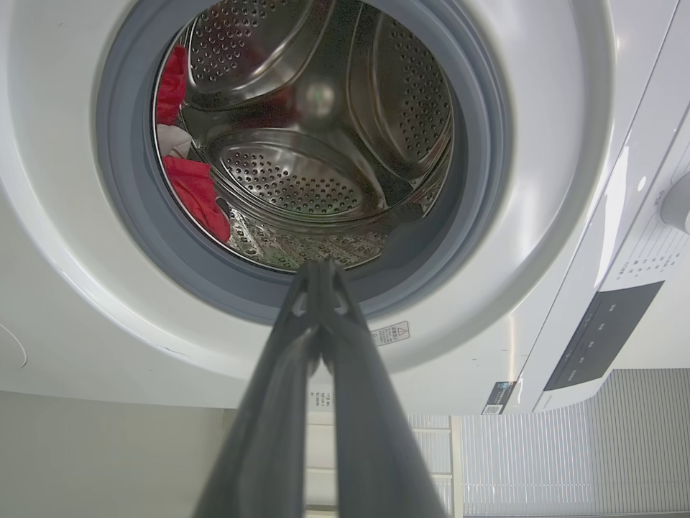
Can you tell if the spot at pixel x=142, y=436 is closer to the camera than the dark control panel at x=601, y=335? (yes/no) no
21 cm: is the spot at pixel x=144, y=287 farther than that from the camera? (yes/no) yes
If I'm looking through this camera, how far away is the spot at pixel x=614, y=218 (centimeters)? 31.0 cm
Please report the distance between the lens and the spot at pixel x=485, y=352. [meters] 0.393 m
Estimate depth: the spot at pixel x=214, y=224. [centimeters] 44.1 cm
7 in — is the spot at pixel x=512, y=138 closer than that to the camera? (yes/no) no
